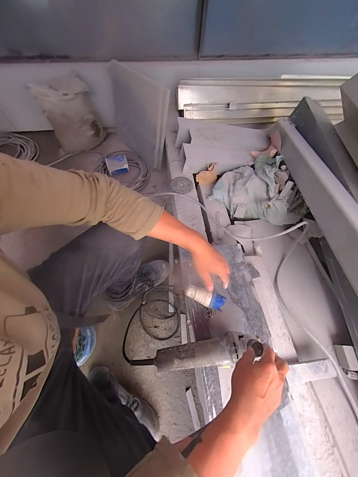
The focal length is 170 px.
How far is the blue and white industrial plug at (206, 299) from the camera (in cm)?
50.7
